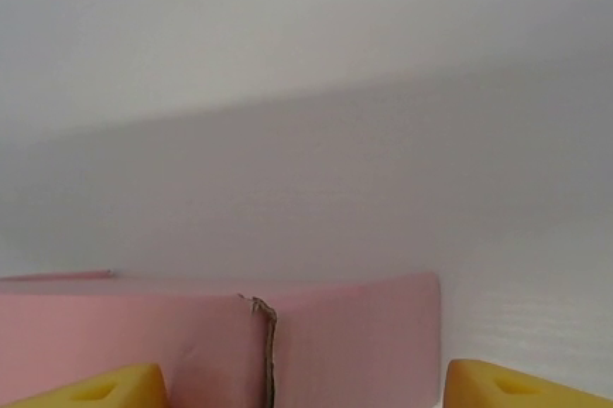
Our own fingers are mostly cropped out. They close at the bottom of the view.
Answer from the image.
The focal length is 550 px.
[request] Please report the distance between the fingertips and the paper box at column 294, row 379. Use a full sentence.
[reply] The separation between the fingertips and the paper box at column 294, row 379 measures 3 millimetres.
